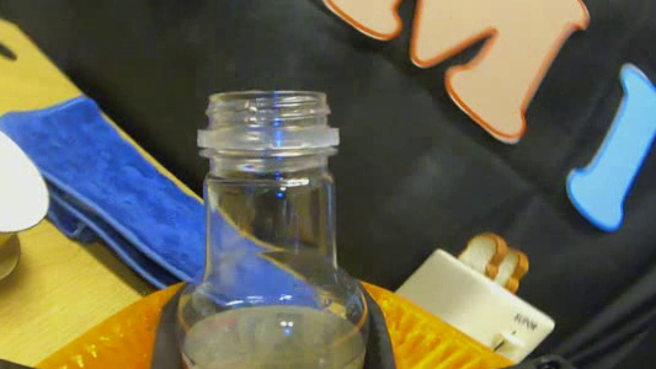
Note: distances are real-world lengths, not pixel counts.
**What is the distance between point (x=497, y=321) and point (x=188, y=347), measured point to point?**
30.3cm

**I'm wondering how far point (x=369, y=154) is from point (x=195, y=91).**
25.9cm

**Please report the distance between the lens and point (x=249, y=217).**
10.4cm

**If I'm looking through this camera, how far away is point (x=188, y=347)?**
10.2cm

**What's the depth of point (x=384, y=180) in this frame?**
52.6cm

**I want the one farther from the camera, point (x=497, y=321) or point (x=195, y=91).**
point (x=195, y=91)

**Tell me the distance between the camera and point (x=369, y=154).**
51.9cm

